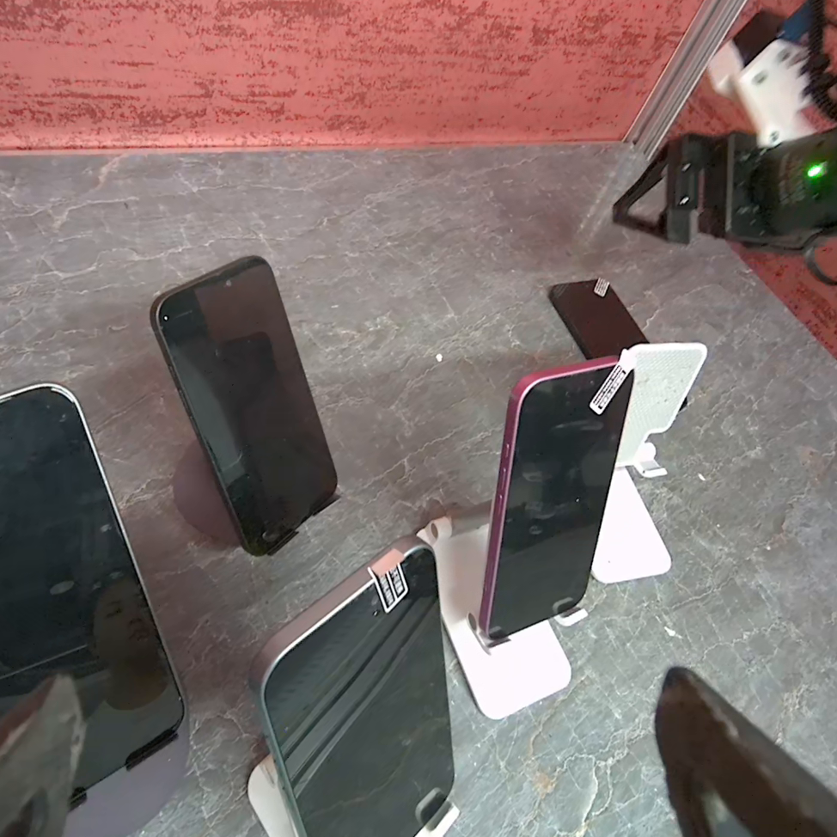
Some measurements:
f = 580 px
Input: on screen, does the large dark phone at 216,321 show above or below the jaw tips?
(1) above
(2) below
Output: (1)
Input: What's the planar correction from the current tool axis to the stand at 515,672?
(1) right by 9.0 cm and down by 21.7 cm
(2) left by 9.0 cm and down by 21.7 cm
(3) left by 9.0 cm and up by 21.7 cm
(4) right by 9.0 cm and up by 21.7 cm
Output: (1)
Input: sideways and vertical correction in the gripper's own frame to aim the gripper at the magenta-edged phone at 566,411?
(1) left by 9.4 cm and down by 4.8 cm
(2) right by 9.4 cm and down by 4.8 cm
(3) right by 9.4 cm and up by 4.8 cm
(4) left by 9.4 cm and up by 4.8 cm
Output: (2)
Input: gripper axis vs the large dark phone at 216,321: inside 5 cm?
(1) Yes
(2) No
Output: (2)
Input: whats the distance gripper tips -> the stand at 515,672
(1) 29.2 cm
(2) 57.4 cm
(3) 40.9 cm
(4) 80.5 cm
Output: (1)
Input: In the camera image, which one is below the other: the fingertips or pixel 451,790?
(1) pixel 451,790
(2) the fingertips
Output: (1)
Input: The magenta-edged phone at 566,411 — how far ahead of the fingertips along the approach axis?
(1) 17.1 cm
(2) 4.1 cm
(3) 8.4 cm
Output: (1)
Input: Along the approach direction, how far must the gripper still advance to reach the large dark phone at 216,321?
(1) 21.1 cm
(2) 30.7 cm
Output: (1)
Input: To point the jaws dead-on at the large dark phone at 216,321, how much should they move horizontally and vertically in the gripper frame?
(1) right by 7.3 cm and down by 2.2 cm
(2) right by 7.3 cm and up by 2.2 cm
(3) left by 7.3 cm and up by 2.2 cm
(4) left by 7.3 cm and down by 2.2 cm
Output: (4)
